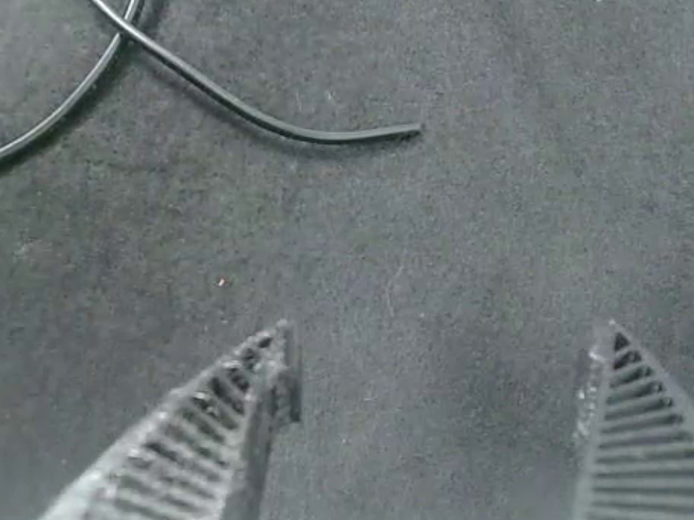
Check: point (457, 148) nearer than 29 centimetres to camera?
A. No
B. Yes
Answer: B
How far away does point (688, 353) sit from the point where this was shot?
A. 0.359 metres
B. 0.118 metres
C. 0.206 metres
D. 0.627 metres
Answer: C
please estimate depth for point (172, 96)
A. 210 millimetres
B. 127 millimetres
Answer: A
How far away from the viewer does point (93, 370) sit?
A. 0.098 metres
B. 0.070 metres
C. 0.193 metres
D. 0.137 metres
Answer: C
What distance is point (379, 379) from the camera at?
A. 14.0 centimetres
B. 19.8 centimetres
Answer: B
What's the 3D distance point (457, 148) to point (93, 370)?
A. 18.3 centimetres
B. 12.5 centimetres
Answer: B
